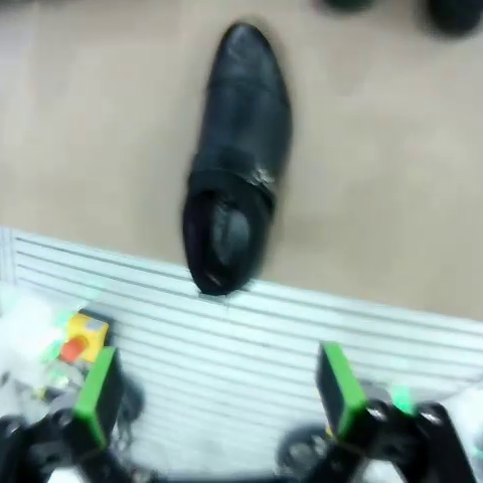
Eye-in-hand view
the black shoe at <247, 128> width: 80 mm
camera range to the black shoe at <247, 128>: 301 mm
